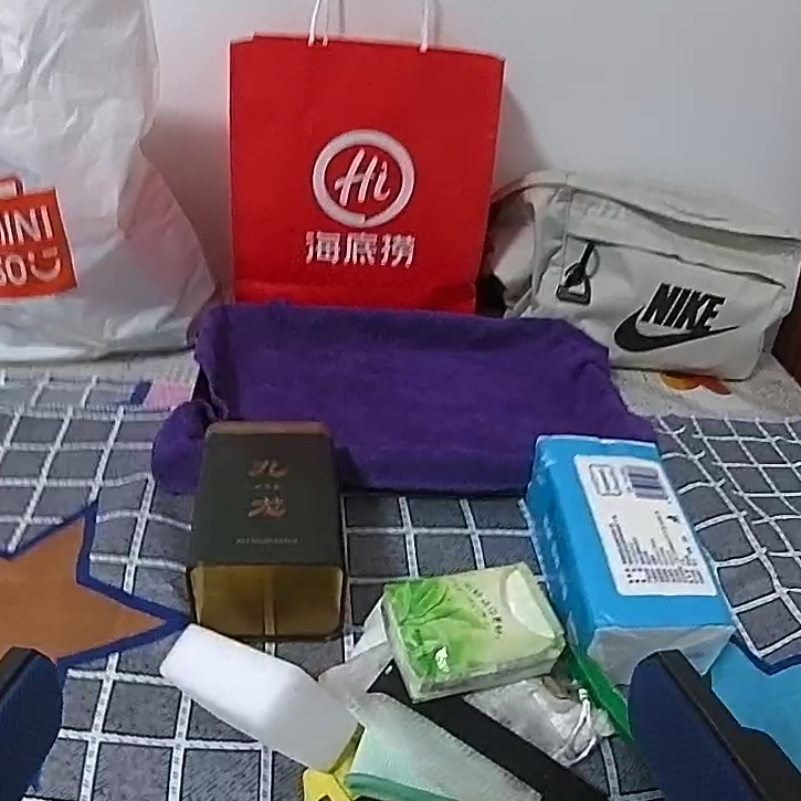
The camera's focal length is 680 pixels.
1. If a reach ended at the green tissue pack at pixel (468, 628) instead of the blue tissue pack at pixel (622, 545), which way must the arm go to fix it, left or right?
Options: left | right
right
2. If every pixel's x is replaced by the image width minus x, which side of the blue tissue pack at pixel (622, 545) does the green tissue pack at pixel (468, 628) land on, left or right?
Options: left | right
right
